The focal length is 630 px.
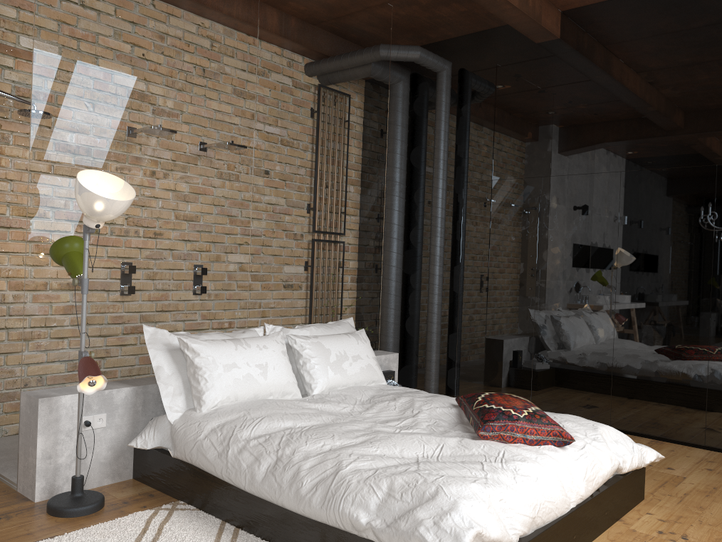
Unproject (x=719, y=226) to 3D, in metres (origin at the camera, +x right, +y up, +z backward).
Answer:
(2.52, 0.31, -4.44)

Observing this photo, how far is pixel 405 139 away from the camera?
6050 mm

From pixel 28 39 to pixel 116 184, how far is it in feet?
5.99

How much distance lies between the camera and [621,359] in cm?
486

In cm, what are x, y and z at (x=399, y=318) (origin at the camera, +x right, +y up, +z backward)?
(37, -46, -608)

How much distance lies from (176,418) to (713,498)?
9.53ft

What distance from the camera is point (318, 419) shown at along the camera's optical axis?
3.23 meters

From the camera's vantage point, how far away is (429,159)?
19.9 feet

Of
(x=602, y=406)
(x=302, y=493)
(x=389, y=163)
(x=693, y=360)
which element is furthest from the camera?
(x=389, y=163)

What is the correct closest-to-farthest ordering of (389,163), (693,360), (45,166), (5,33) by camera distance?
(45,166) → (5,33) → (693,360) → (389,163)

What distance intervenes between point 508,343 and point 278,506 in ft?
10.8

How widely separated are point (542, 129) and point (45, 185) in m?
3.85

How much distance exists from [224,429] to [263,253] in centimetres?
154

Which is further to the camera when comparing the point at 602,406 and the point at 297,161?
the point at 602,406

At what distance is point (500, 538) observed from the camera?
218 cm

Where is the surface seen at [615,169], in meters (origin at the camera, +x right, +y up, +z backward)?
(1.98, 0.79, -4.92)

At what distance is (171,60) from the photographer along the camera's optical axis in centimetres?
370

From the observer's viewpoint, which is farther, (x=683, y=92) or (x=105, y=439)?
(x=683, y=92)

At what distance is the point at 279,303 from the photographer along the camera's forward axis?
4411mm

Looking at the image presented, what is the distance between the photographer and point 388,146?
606cm

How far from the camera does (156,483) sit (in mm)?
3225

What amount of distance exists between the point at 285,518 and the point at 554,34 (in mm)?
4338

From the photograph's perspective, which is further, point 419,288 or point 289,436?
point 419,288
